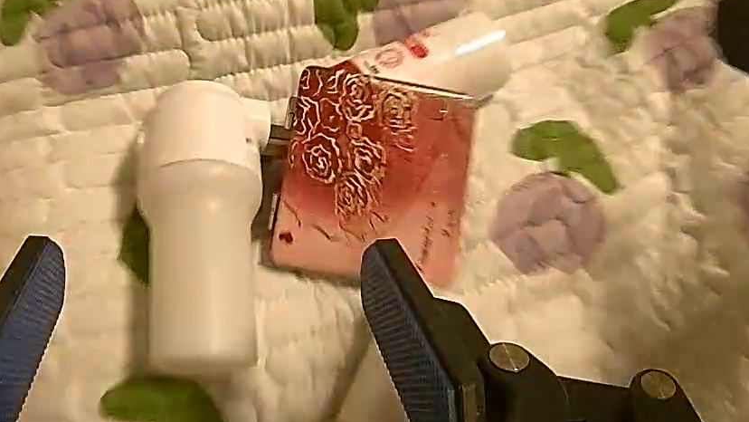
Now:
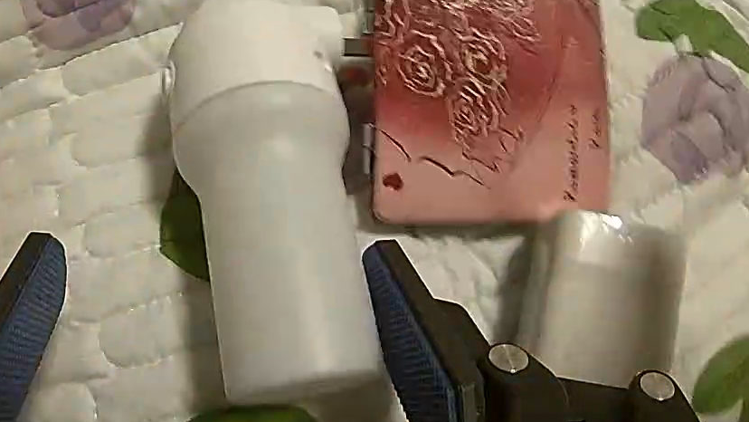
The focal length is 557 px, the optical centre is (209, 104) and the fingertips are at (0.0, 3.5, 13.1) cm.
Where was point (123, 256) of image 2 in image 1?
[91, 258]
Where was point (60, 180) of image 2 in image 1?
[51, 195]
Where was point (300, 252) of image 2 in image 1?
[214, 278]
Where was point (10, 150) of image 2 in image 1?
[15, 164]
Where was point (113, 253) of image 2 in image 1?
[84, 255]
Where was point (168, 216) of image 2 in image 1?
[127, 233]
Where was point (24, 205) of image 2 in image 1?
[23, 209]
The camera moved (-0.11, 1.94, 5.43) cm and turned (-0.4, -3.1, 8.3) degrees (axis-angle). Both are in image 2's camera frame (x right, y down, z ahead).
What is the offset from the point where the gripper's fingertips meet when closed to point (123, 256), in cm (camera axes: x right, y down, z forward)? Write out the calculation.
Same point in image 1: (91, 258)
Lens distortion: too large to triangulate
Depth by eye ≈ 13.7 cm
Right of the camera ≈ -2.2 cm
Down from the camera ≈ 3.9 cm
Offset = (right, down, depth) − fingertips = (-2.2, 3.9, 13.7) − (0.0, 3.5, 13.1) = (-2.2, 0.4, 0.6) cm
Between the fingers? maybe
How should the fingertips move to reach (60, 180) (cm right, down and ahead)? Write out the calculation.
Same point in image 1: (51, 195)
Lens distortion: small
Corrected for the turn = (51, 195) rotated by (0.4, 3.1, -8.3) degrees = (97, 209)
Disparity in x = 97 − 60 = 37 px
Pixels from centre = 97 − 209 = -112 px
Depth = (focal length × move right − pixels from centre × move ahead) / disparity = (557 × (-0.11) − (-112) × 5.43) / 37 = (-61.27 − (-608.16)) / 37 = 546.89 / 37 = 14.8 cm
Right of the camera ≈ -4.1 cm
Down from the camera ≈ 2.1 cm
Offset = (right, down, depth) − fingertips = (-4.1, 2.1, 14.8) − (0.0, 3.5, 13.1) = (-4.1, -1.4, 1.7) cm
Between the fingers? no
